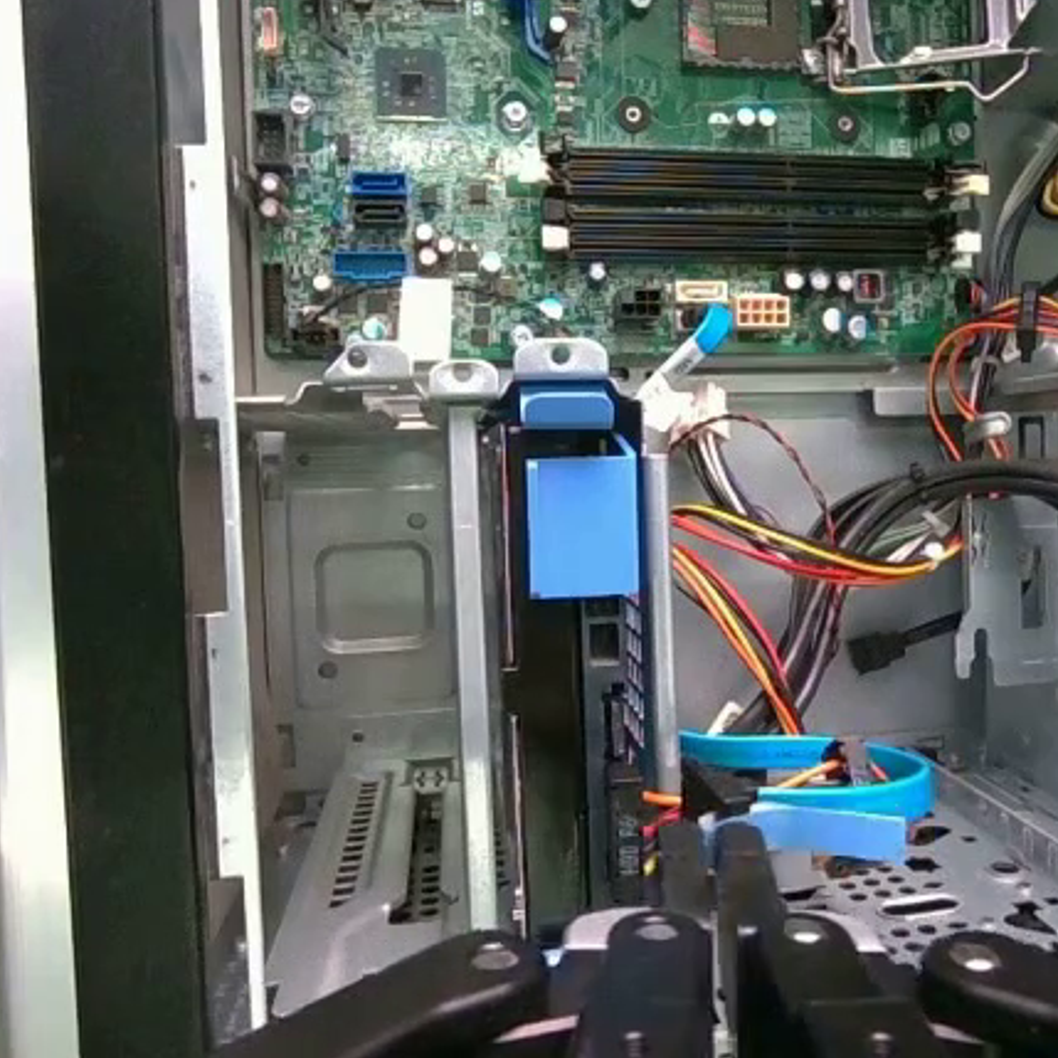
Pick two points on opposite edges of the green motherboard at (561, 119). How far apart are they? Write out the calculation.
True size ≈ 24.0 cm
Opposite edges: (252, 119), (972, 119)
Size in pixels = 972 - 252 = 720 px
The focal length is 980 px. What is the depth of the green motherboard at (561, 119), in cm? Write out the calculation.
Distance from the camera = focal length × true size / size in pixels = 980 × 24.0 / 720 = 32.7 cm
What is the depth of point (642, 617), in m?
0.190
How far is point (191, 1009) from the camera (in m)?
0.154
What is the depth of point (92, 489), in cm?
15.0
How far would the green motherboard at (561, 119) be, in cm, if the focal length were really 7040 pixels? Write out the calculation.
Distance from the camera = focal length × true size / size in pixels = 7040 × 24.0 / 720 = 234.7 cm
